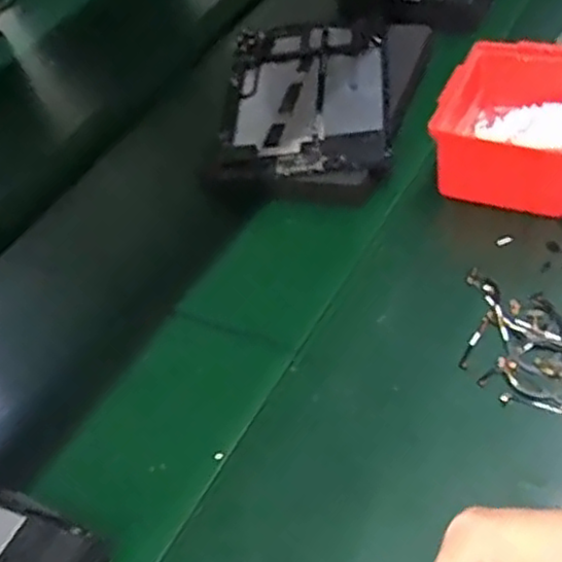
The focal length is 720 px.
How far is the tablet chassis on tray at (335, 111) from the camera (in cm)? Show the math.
Opposite edges: (227, 88), (417, 87)
Physical span ≈ 17.1 cm
Span in the image = √((417 − 227)² + (88 − 87)²) = 190 px
Depth = focal length × physical span / span in the image = 720 × 17.1 / 190 = 64.8 cm
